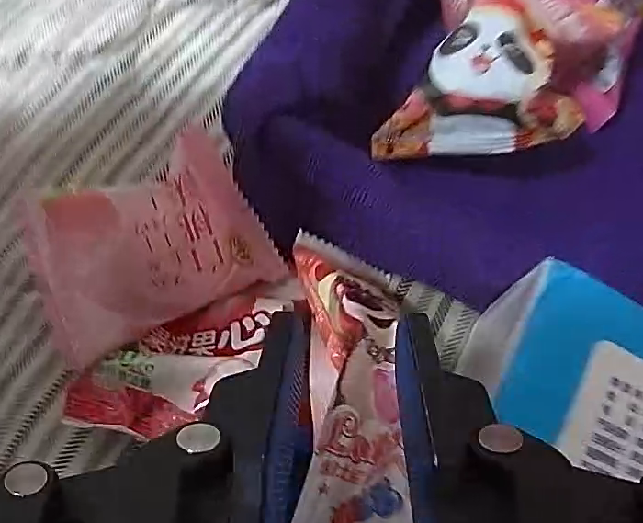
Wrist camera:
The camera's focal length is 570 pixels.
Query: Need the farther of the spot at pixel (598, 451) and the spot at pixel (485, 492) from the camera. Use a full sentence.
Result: When the spot at pixel (598, 451) and the spot at pixel (485, 492) are compared by camera distance, the farther is the spot at pixel (598, 451).
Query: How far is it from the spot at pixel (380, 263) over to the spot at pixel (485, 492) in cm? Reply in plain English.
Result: Straight-line distance, the spot at pixel (380, 263) to the spot at pixel (485, 492): 10.7 centimeters.
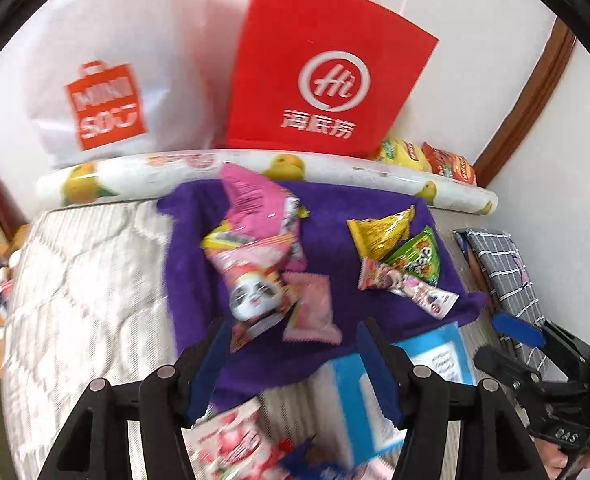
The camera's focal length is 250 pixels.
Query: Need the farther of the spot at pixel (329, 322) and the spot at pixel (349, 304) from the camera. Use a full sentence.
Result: When the spot at pixel (329, 322) and the spot at pixel (349, 304) are compared by camera distance, the farther is the spot at pixel (349, 304).
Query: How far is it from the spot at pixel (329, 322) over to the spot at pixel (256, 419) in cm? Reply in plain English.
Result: Straight-line distance, the spot at pixel (329, 322) to the spot at pixel (256, 419): 11.1 centimeters.
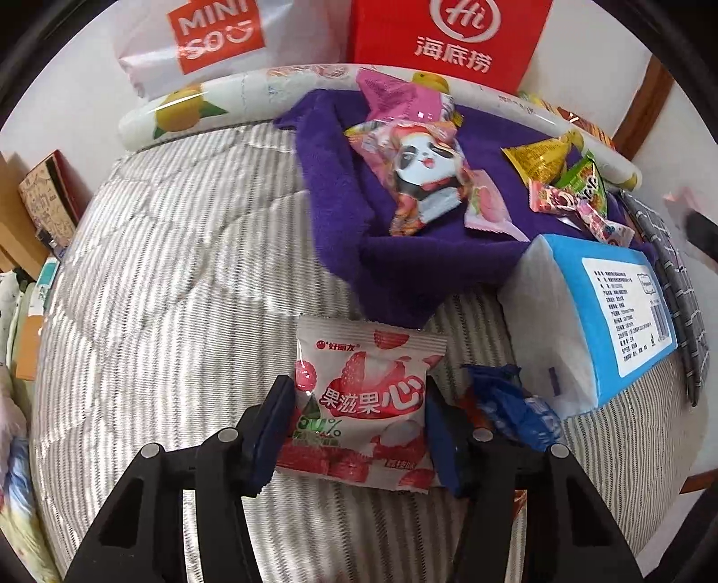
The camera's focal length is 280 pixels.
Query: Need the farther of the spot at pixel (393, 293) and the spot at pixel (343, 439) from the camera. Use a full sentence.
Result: When the spot at pixel (393, 293) and the spot at pixel (343, 439) are compared by camera distance, the farther is the spot at pixel (393, 293).
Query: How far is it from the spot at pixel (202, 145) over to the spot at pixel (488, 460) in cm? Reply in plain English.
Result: Straight-line distance, the spot at pixel (202, 145) to the spot at pixel (488, 460): 31.2 centimeters.
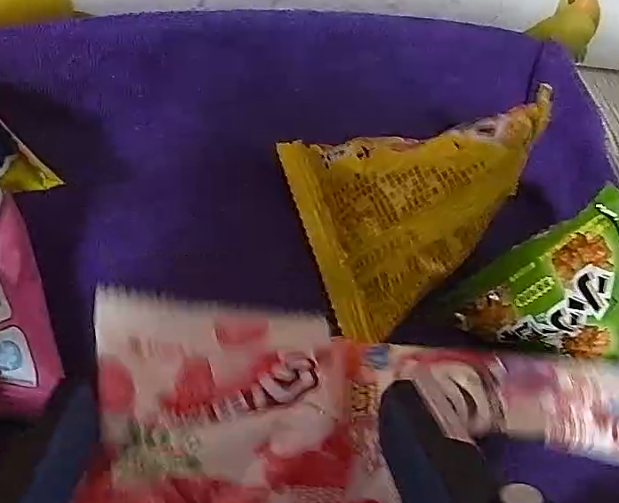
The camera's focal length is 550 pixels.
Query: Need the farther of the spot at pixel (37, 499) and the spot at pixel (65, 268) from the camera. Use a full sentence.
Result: When the spot at pixel (37, 499) and the spot at pixel (65, 268) are compared by camera distance, the farther is the spot at pixel (65, 268).
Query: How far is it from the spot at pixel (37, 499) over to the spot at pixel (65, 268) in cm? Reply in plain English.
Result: Straight-line distance, the spot at pixel (37, 499) to the spot at pixel (65, 268): 8.1 centimeters.
